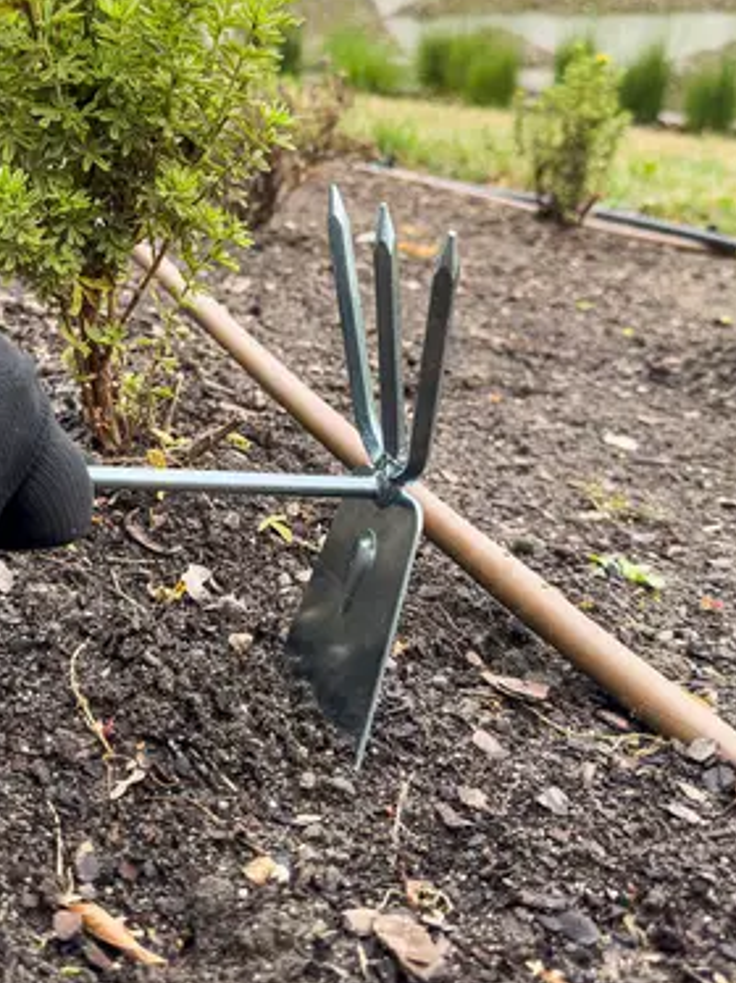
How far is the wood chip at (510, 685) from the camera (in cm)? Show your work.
Edges: (481, 677), (549, 695)
Actual size ≈ 2.8 cm
Apparent size = √((549 − 481)² + (695 − 677)²) = 70 px
Focal length ≈ 1290 px
Distance = focal length × actual size / apparent size = 1290 × 2.8 / 70 = 51.6 cm
